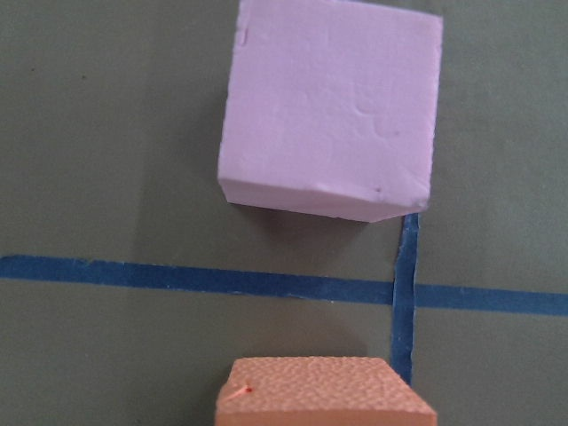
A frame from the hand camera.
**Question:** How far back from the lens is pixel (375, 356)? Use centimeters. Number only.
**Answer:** 17.3

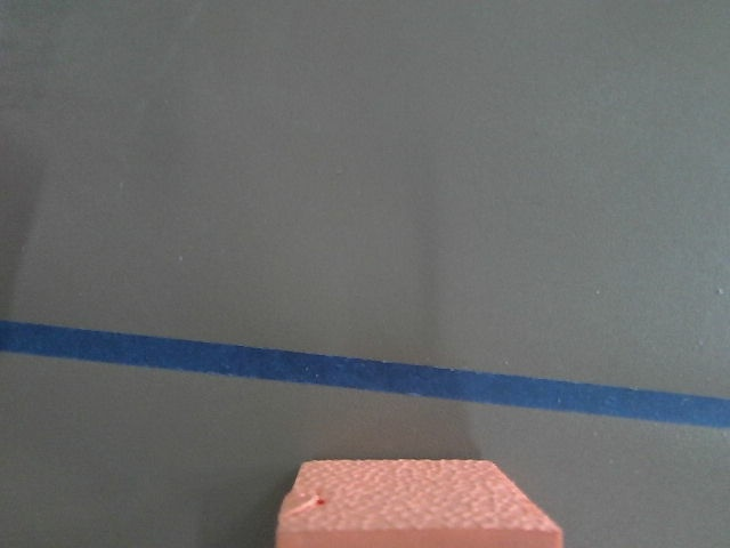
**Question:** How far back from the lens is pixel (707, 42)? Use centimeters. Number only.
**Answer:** 19.4

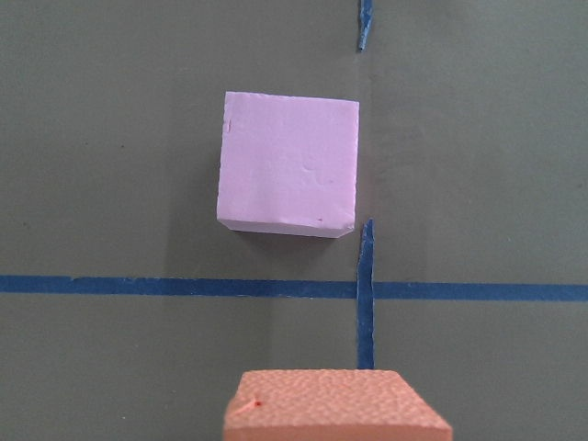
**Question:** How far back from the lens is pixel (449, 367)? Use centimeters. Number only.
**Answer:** 24.3

